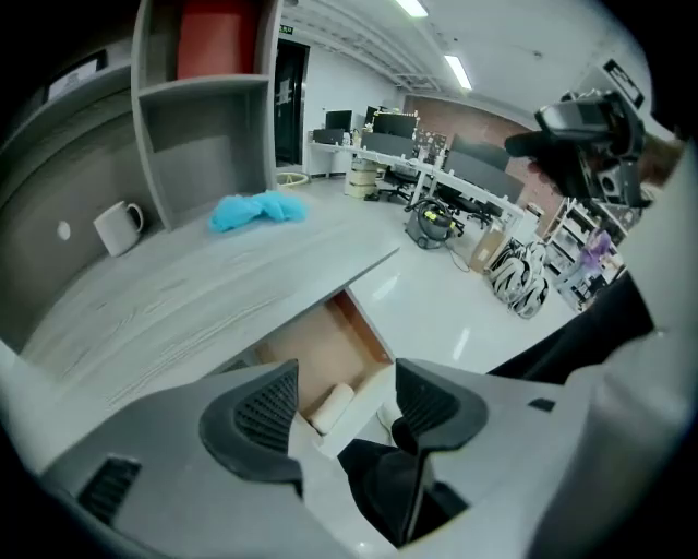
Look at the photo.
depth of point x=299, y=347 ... 28 centimeters
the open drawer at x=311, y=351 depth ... 29 centimeters
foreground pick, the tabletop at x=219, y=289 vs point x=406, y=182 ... the tabletop at x=219, y=289
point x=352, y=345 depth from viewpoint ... 32 centimeters
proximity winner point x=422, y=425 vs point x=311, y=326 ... point x=422, y=425
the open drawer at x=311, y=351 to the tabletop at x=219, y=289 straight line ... 19 centimeters
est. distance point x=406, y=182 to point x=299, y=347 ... 299 centimeters
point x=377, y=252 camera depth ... 24 centimeters
